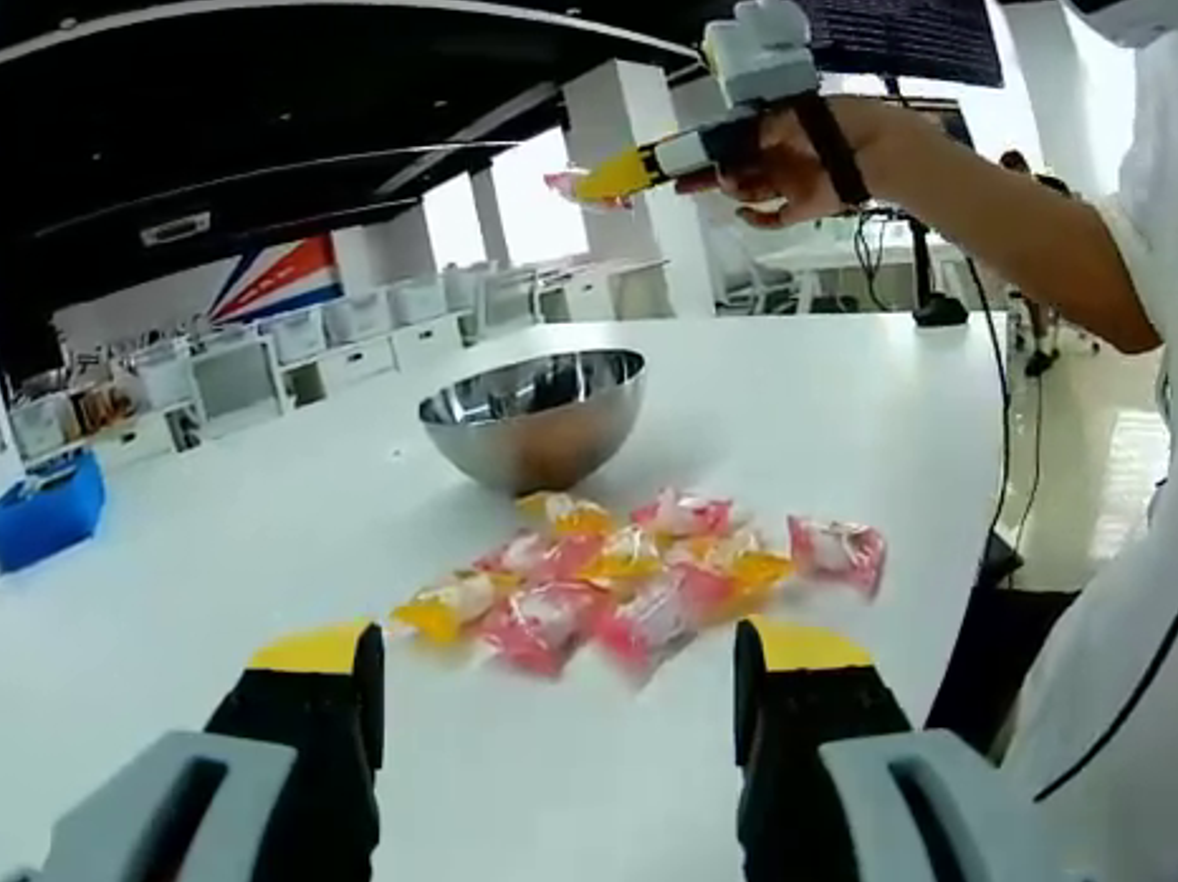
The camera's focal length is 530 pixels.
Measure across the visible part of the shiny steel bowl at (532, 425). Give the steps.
Real size: about 15.6 cm
Edges: (444, 453), (641, 397)
Size in the image = sqrt((641 - 444)^2 + (453 - 397)^2) = 205 px
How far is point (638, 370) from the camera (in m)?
0.45
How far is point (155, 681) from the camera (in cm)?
23.6
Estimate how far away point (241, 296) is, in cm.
541.8
